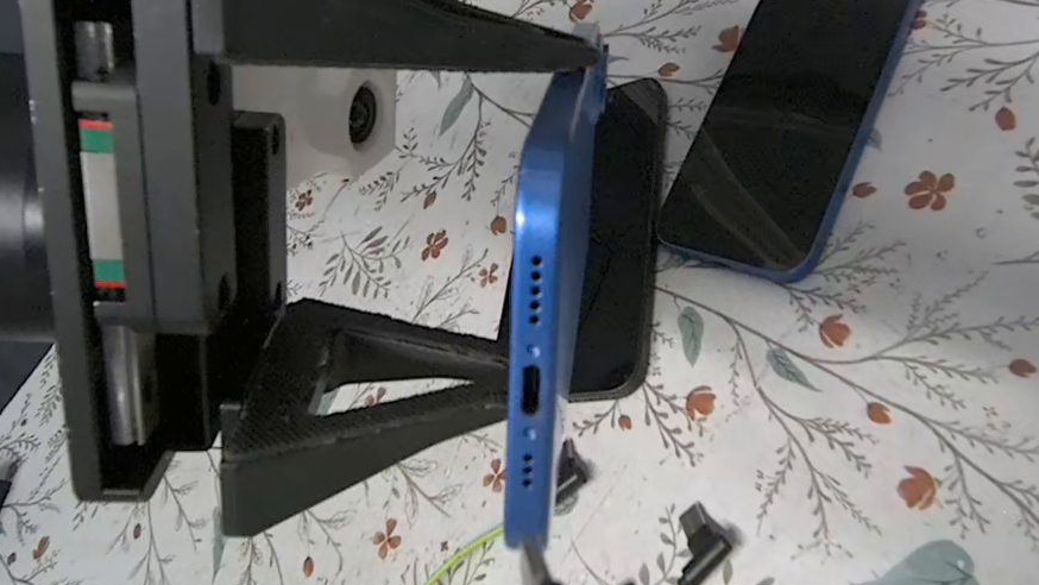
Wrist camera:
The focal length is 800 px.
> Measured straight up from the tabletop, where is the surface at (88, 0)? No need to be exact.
Its height is 0.22 m.
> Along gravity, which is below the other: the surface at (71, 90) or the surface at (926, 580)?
It's the surface at (926, 580).
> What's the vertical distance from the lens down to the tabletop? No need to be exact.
The camera is at 0.26 m.
